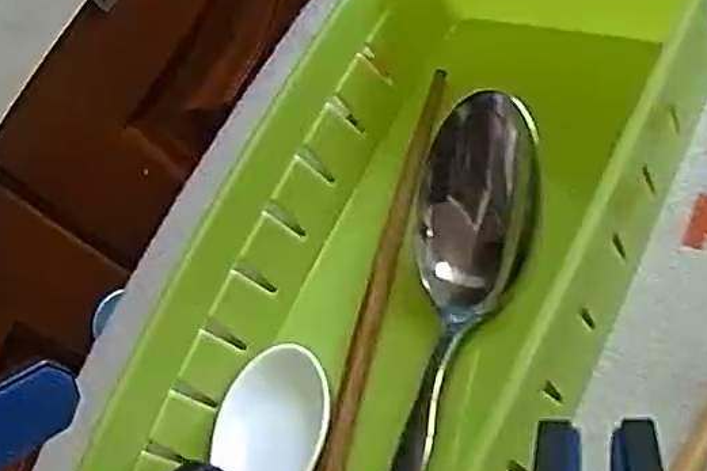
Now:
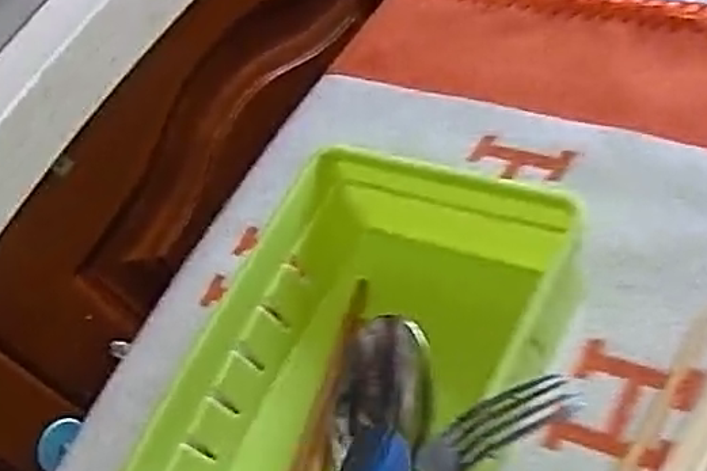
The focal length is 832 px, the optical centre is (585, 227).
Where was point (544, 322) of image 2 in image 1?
[674, 88]
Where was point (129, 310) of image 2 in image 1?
[189, 160]
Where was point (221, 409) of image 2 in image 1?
[282, 228]
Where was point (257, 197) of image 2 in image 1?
[326, 1]
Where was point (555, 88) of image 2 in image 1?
out of view
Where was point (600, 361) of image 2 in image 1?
out of view
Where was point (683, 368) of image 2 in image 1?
out of view
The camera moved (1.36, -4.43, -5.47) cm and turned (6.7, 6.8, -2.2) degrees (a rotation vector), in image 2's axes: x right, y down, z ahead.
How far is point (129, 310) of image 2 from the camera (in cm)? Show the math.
In image 1: (189, 160)
Lens distortion: too large to triangulate
Estimated depth ≈ 42.9 cm
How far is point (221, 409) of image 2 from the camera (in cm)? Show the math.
In image 1: (282, 228)
Lens distortion: too large to triangulate
Estimated depth ≈ 28.8 cm
